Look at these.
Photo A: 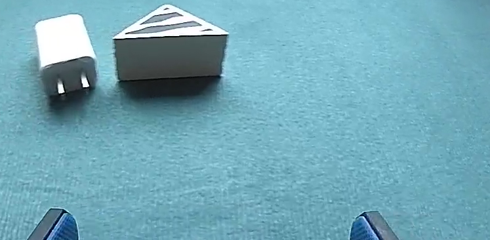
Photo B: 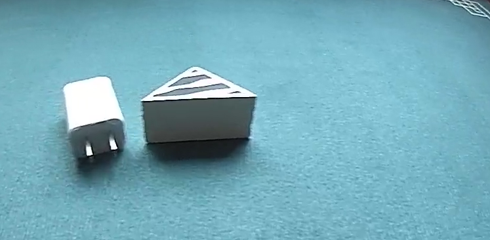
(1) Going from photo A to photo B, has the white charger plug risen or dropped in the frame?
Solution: dropped
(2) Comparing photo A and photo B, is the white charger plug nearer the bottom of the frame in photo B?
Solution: yes
